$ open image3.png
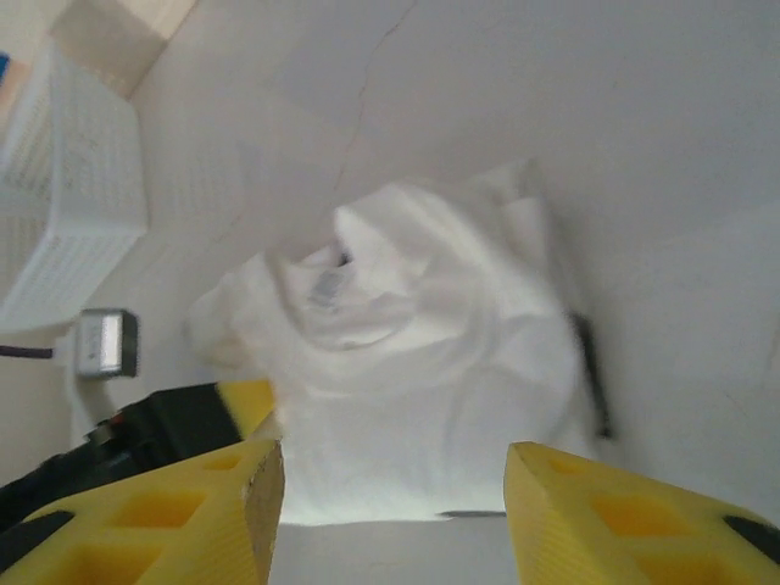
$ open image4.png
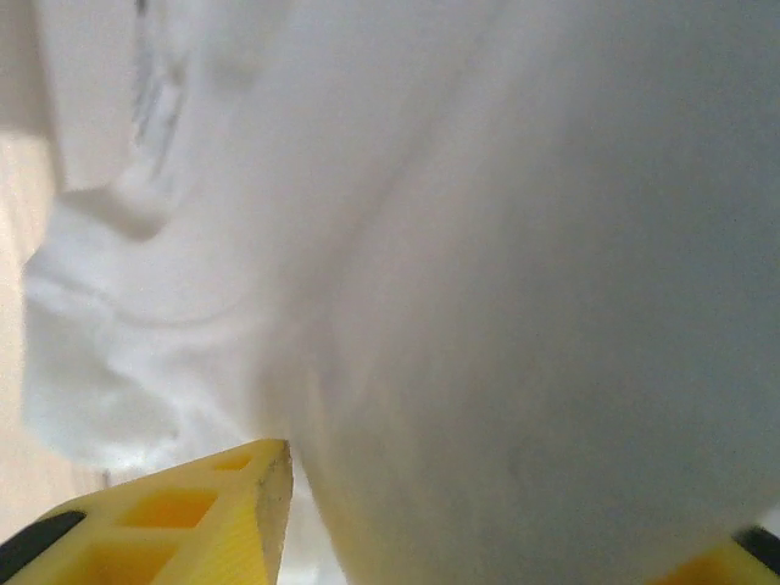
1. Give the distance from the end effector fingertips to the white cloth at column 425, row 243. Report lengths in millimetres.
50mm
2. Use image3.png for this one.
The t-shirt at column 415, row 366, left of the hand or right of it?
Right
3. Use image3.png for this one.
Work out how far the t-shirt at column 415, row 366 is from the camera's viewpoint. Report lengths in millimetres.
226mm
